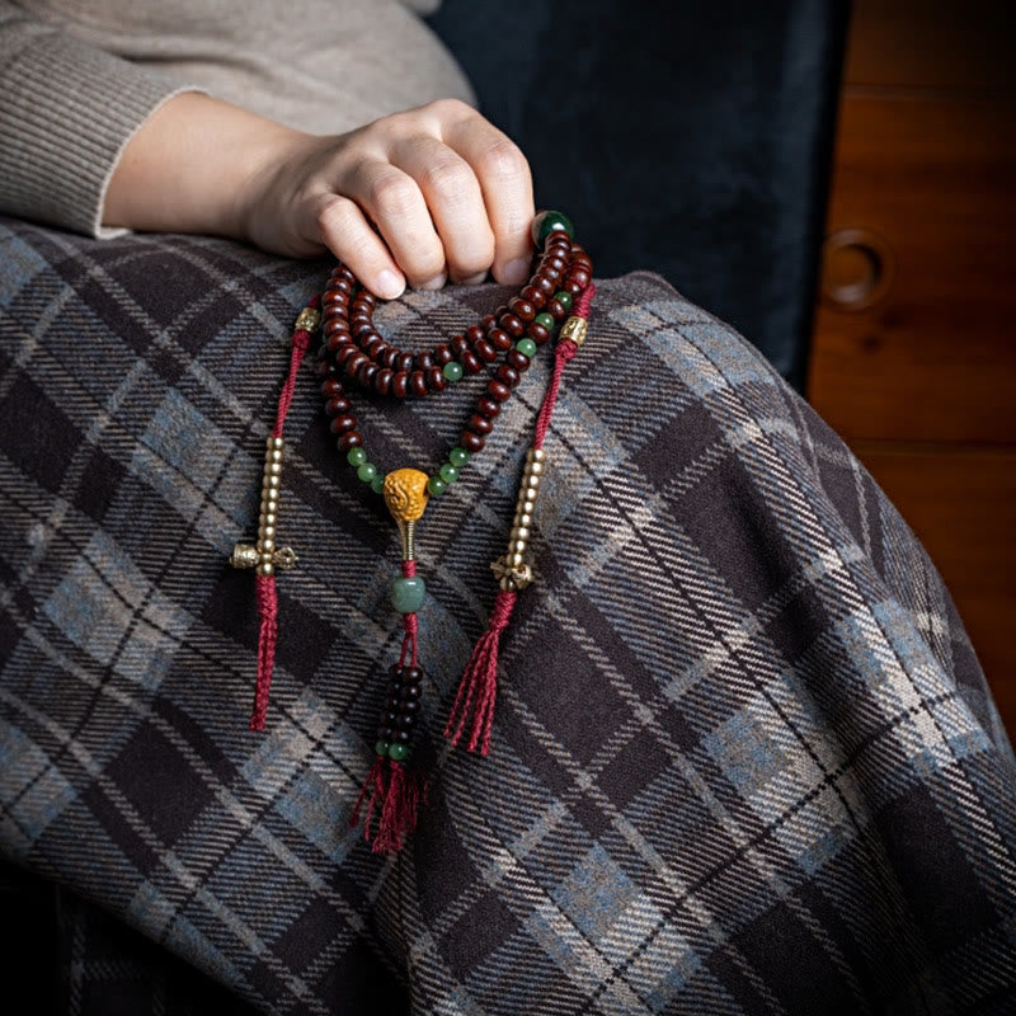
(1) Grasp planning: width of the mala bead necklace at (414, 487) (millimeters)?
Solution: ~95 mm
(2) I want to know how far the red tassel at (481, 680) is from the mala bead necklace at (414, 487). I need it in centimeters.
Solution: ~7 cm
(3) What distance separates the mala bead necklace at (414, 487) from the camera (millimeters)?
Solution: ~551 mm
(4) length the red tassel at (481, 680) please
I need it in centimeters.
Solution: ~5 cm
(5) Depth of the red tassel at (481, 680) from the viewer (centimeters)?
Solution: ~55 cm
